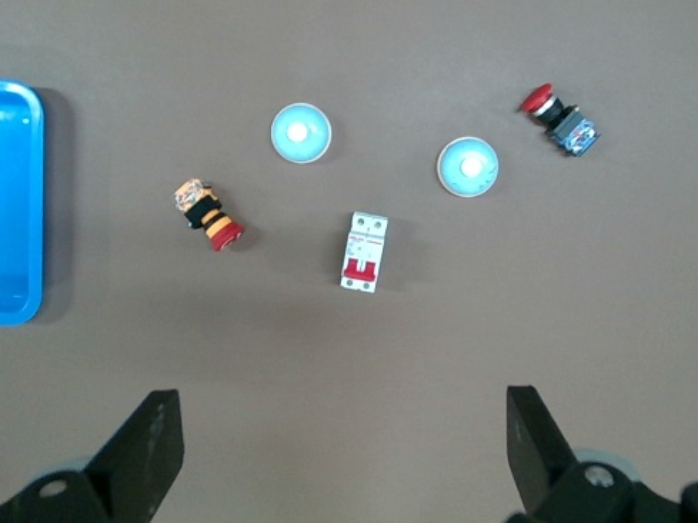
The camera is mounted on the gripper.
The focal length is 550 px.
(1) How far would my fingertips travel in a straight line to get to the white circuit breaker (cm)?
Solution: Looks like 39.9 centimeters.
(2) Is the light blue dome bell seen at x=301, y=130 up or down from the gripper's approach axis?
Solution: It's up in the gripper's frame.
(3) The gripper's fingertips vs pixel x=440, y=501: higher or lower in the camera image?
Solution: The gripper's fingertips are higher in the camera image.
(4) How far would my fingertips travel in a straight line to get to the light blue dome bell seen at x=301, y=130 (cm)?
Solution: Looks like 42.2 centimeters.
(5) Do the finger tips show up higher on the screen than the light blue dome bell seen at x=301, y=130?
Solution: No.
